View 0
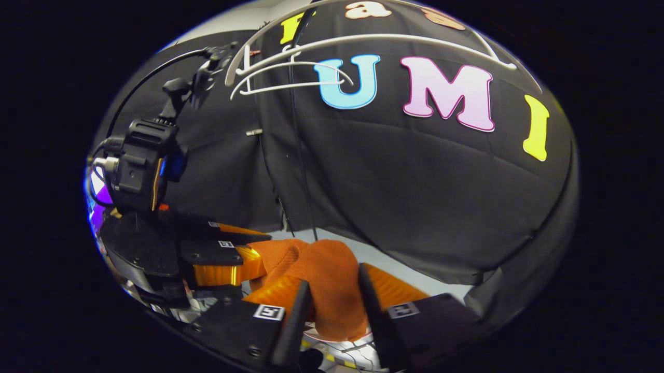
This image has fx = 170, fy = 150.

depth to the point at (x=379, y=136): 59.8 centimetres
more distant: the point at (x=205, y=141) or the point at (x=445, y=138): the point at (x=205, y=141)
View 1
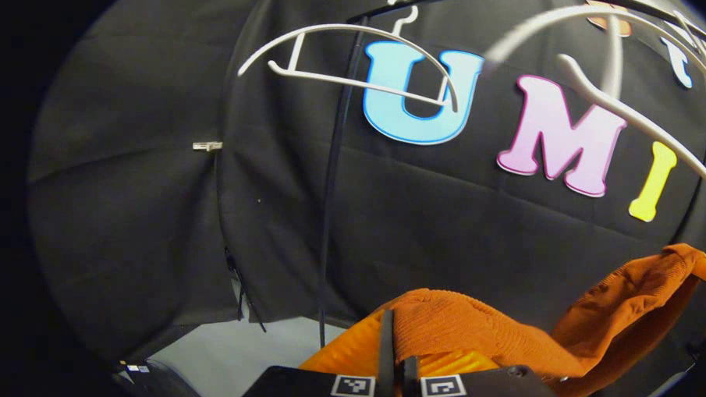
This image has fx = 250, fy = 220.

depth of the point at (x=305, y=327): 110.8 centimetres
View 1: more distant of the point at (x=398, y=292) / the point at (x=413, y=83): the point at (x=398, y=292)
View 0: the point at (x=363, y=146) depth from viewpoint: 65.9 centimetres
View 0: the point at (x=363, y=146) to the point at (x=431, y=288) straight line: 90.9 centimetres
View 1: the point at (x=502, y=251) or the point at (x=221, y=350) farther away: the point at (x=221, y=350)
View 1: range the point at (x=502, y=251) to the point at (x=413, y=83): 56.5 centimetres
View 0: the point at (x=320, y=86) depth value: 60.4 centimetres
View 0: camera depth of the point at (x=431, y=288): 62.8 centimetres
